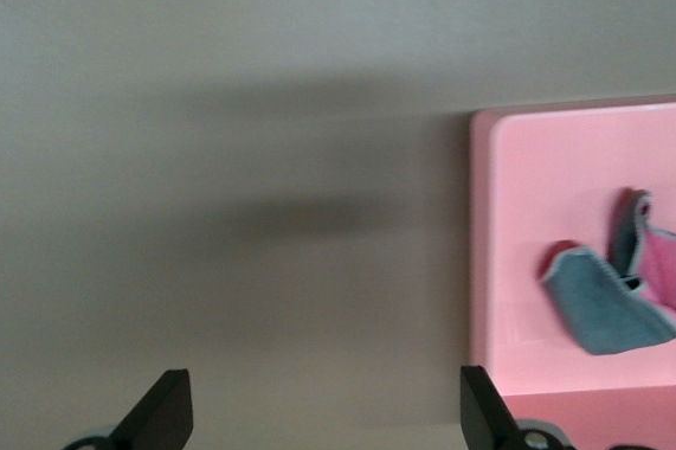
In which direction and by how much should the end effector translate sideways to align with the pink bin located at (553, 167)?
0.186 metres right
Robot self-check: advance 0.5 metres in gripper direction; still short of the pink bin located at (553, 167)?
no
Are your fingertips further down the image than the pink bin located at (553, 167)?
yes
